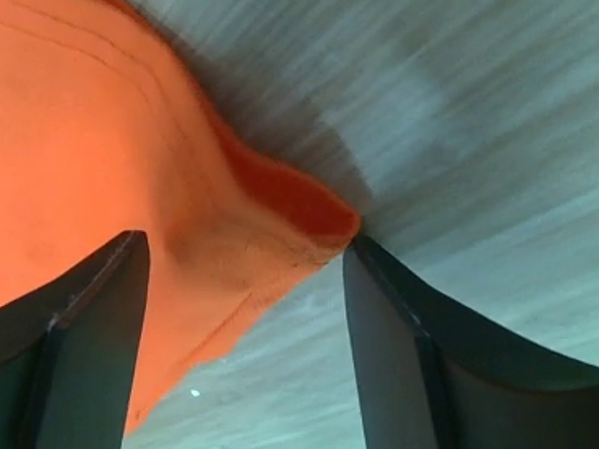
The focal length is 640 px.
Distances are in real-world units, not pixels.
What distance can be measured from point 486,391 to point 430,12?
0.234ft

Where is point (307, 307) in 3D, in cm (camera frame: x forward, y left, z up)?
(17.7, -0.2, -2.2)

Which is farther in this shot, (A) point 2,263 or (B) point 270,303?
(A) point 2,263

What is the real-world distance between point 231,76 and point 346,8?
3.2 centimetres

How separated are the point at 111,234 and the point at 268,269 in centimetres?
4.9

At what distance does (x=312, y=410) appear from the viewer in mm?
209

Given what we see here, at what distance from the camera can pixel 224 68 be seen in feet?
0.445

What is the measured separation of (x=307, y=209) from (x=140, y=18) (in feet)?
0.186

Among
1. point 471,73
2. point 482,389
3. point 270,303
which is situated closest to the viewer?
point 482,389

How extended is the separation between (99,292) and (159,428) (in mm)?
179

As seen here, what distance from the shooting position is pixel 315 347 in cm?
18.7

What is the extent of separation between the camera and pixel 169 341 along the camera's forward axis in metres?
0.194

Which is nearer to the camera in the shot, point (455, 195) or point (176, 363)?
point (455, 195)

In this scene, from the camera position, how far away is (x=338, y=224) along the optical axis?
147 millimetres

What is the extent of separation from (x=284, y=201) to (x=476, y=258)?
0.044 m

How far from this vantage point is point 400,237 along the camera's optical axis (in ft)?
0.485

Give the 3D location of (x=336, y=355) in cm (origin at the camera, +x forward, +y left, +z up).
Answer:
(18.6, -1.0, -3.7)

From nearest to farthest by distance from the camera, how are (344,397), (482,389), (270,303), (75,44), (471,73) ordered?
1. (482,389)
2. (471,73)
3. (75,44)
4. (270,303)
5. (344,397)

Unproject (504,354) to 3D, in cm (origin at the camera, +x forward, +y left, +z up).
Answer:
(8.1, -2.5, -1.6)

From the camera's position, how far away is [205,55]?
5.33 inches

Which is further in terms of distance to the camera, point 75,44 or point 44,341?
point 75,44

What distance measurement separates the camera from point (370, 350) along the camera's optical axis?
0.122 m

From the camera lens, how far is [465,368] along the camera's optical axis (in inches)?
2.85
